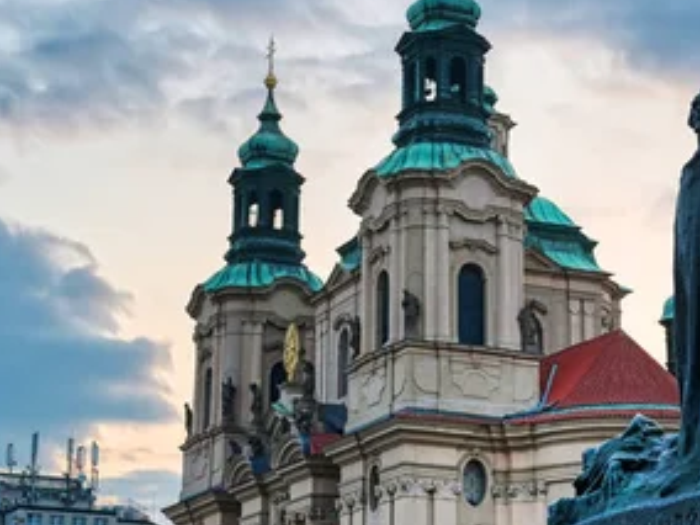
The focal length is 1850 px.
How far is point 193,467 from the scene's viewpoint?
2764 inches

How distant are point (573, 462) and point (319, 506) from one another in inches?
399

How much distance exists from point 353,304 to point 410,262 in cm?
737

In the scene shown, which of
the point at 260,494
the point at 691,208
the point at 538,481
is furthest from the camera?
the point at 260,494

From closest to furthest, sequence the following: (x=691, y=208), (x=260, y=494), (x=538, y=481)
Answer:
(x=691, y=208)
(x=538, y=481)
(x=260, y=494)

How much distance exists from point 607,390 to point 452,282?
18.5ft

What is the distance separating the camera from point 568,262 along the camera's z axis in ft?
214

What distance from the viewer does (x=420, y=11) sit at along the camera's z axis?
6047cm

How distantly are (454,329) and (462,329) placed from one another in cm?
90

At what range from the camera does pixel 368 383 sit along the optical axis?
181ft

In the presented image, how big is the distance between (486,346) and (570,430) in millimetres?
4149

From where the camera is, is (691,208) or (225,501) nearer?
(691,208)

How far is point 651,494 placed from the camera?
11982mm

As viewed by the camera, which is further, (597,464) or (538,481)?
(538,481)

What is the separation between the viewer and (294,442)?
5857 centimetres

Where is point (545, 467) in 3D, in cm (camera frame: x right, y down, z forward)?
(548, 572, 5175)

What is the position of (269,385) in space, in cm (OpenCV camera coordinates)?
(-291, 449, 6797)

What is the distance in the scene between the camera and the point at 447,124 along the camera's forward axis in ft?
189

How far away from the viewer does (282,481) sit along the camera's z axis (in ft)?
199

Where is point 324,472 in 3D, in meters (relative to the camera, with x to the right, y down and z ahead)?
(-0.79, 6.48, 57.60)

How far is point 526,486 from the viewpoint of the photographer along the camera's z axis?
171ft

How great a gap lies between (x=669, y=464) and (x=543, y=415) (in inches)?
1573

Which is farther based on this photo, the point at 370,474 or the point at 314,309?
the point at 314,309
